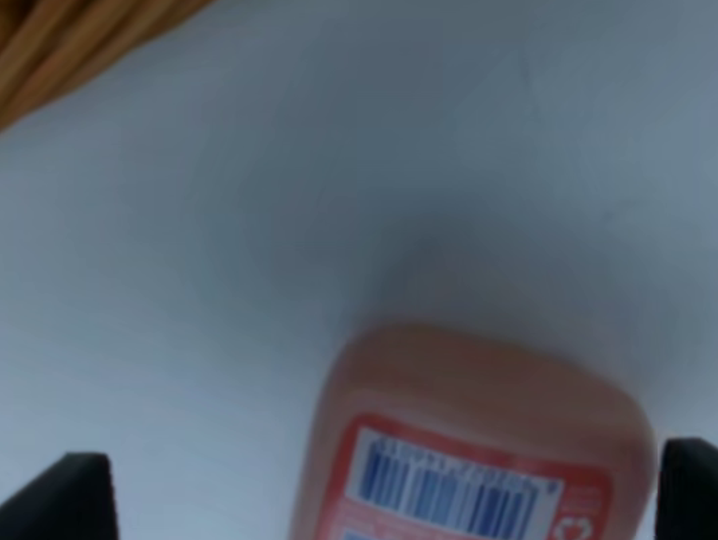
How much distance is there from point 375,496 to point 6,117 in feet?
0.294

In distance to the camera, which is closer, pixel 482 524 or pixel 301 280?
pixel 482 524

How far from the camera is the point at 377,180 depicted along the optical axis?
0.156 meters

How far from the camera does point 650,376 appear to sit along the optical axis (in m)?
0.157

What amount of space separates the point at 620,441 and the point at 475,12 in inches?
3.11

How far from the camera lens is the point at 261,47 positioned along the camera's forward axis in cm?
15.4

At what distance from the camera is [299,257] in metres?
0.160

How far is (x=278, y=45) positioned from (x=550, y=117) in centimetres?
5.2

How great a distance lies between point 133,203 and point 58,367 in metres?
0.039

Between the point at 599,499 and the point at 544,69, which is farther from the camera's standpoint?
the point at 544,69

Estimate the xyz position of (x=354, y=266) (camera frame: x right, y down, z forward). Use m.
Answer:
(-0.001, -0.001, 0.159)

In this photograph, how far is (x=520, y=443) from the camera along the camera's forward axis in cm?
11.9

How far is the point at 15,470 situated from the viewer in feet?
0.574

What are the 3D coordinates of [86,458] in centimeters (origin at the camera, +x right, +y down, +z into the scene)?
(-3.8, 2.6, 11.3)

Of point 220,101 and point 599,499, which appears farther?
point 220,101

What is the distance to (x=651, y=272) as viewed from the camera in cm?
15.3

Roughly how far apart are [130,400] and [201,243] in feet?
0.123

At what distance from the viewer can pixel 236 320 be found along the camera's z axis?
16.4cm

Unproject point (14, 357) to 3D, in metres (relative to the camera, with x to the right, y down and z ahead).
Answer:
(-0.072, 0.019, 0.171)

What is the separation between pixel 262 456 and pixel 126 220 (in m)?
0.056

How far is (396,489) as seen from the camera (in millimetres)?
121
